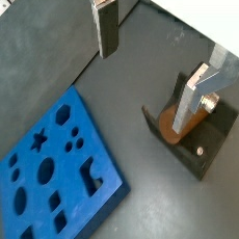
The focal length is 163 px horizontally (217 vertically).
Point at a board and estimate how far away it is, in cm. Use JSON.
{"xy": [60, 172], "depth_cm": 31.8}
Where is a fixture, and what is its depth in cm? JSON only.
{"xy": [201, 136], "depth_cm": 30.1}
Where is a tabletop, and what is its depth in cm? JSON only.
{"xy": [145, 178], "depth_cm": 31.4}
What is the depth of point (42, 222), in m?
0.293
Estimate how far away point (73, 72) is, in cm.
46.3
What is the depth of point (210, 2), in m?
0.065
